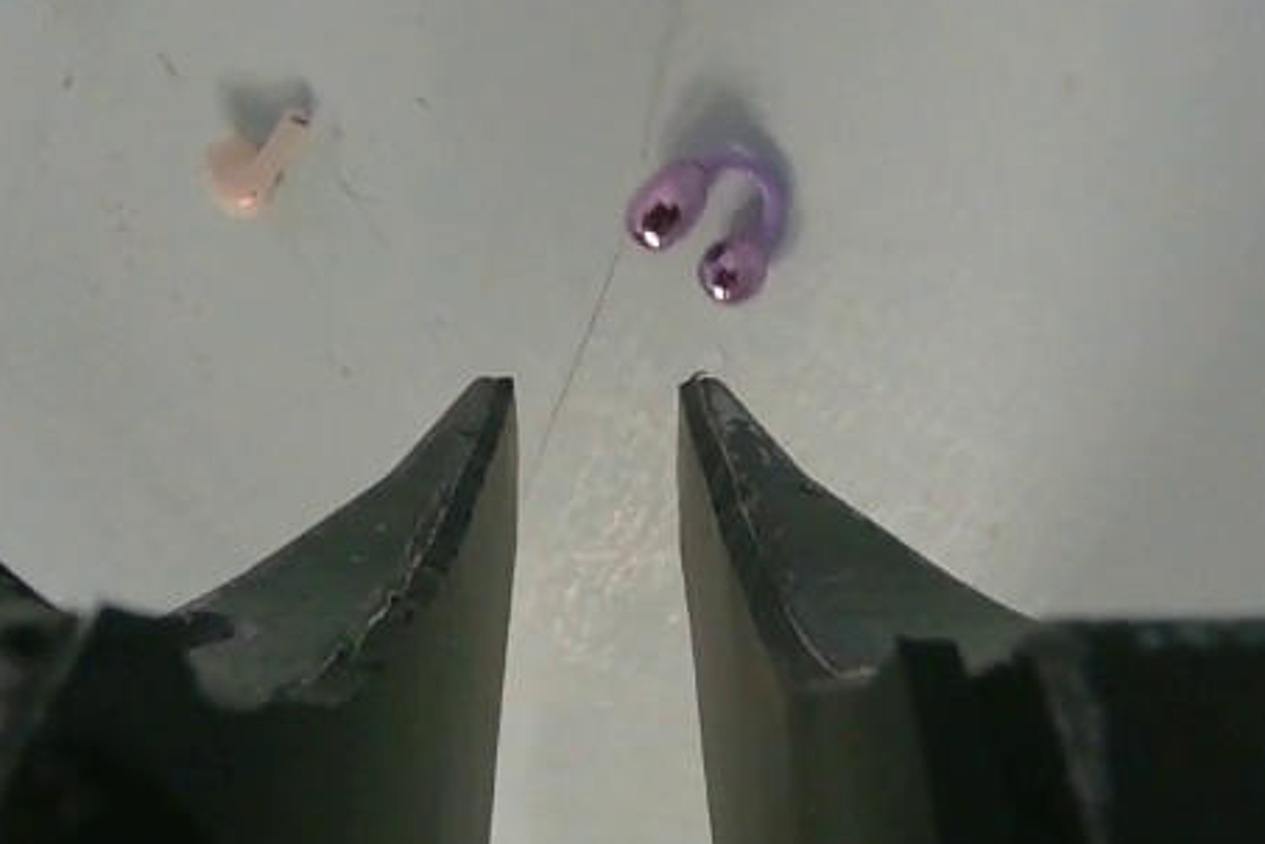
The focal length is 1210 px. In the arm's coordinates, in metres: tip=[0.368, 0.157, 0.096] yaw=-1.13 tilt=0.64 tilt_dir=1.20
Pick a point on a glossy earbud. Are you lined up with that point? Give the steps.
Glossy earbud: pixel (241, 169)
Going straight down, the gripper lands at: (809, 179)
Error right in the image ≈ -0.128 m
Error up in the image ≈ -0.017 m
Image right, in the arm's axes = (cos(yaw), sin(yaw)) = (cos(-1.13), sin(-1.13)) = (0.427, -0.904)
Image up, in the arm's axes = (-sin(yaw), cos(yaw)) = (0.904, 0.427)
Move = error right × image right + error up × image up = -0.128 × (0.427, -0.904) + (-0.017) × (0.904, 0.427) = (-0.070, 0.108) m
New position = tip + move = (0.368, 0.157) + (-0.070, 0.108) = (0.298, 0.265) m
Length of the move = √((-0.070)² + 0.108²) = 0.129 m
Lined up (within 0.02 m)? 0.129 ≥ 0.02, so no
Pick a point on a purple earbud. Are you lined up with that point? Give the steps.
Purple earbud: pixel (668, 199)
Going straight down, the gripper lands at: (809, 179)
Error right in the image ≈ -0.021 m
Error up in the image ≈ -0.003 m
Image right, in the arm's axes = (cos(yaw), sin(yaw)) = (cos(-1.13), sin(-1.13)) = (0.427, -0.904)
Image up, in the arm's axes = (-sin(yaw), cos(yaw)) = (0.904, 0.427)
Move = error right × image right + error up × image up = -0.021 × (0.427, -0.904) + (-0.003) × (0.904, 0.427) = (-0.012, 0.018) m
New position = tip + move = (0.368, 0.157) + (-0.012, 0.018) = (0.356, 0.175) m
Length of the move = √((-0.012)² + 0.018²) = 0.022 m
Lined up (within 0.02 m)? 0.022 ≥ 0.02, so no
